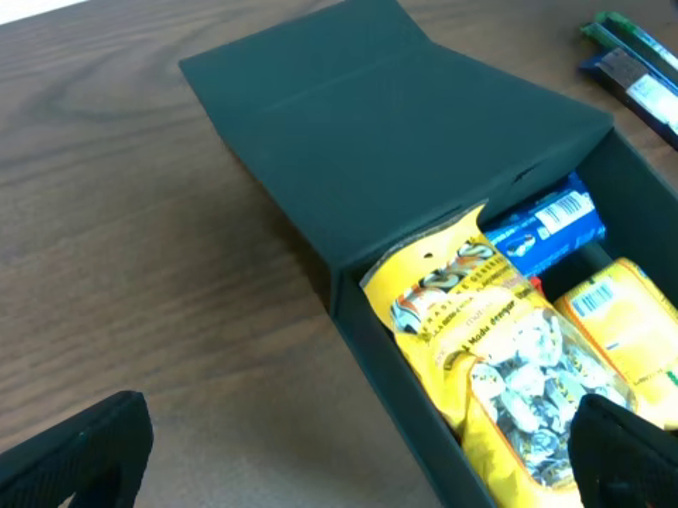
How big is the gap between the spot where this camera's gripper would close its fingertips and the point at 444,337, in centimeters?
14.2

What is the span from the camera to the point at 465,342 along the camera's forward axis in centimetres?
22.6

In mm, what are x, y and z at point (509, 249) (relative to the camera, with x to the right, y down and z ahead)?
(108, -3, 286)

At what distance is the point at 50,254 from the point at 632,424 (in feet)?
1.109

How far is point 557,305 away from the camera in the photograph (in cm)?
27.0

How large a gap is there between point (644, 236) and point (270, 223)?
0.809ft

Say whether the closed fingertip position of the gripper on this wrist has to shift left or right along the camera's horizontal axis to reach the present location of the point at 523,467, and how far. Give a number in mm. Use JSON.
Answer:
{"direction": "right", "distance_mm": 77}

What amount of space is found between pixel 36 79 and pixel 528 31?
427mm

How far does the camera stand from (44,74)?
369 millimetres

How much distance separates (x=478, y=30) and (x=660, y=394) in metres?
0.340

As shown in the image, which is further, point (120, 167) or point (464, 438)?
point (120, 167)

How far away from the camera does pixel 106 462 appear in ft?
0.267

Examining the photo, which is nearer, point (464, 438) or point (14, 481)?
point (14, 481)

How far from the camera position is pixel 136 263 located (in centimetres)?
31.1

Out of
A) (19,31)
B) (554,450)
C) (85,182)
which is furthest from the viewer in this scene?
(19,31)

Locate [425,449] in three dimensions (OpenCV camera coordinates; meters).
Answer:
(0.046, 0.104, 0.241)

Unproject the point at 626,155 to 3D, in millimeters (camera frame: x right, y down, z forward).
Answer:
(177, -60, 274)

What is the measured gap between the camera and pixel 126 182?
1.097 ft

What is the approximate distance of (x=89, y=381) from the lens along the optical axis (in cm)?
28.0

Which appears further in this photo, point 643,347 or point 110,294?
point 110,294

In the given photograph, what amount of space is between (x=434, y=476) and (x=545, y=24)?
41.2 centimetres

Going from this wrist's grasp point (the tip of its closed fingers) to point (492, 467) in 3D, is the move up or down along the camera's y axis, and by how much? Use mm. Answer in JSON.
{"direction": "down", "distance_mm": 61}

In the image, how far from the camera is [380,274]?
236mm

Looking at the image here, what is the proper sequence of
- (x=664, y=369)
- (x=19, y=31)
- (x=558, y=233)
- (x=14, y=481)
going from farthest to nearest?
(x=19, y=31) → (x=558, y=233) → (x=664, y=369) → (x=14, y=481)

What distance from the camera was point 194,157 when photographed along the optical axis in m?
0.346

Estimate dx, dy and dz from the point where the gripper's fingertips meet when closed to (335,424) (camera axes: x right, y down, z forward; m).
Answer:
(-0.005, 0.069, 0.182)

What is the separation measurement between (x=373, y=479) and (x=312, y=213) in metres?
0.159
